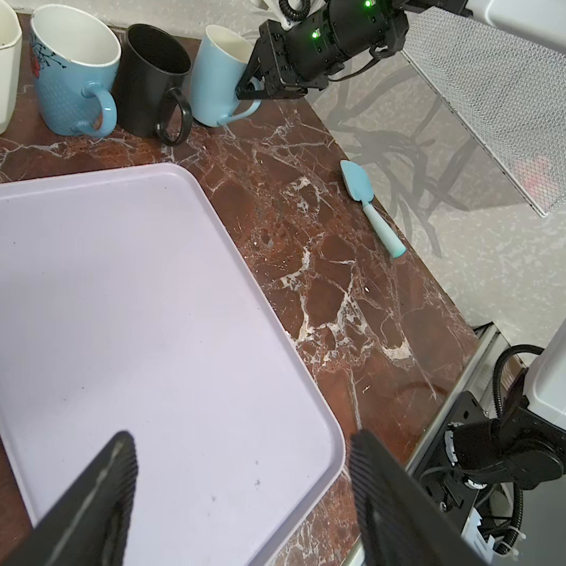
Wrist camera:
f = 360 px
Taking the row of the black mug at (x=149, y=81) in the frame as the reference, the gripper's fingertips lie below it.
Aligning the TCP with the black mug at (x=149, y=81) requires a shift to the left.
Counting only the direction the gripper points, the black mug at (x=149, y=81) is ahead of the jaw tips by 0.385 m.
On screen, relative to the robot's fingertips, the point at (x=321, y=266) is higher.
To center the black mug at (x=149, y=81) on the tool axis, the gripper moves 0.102 m to the left and 0.065 m up.
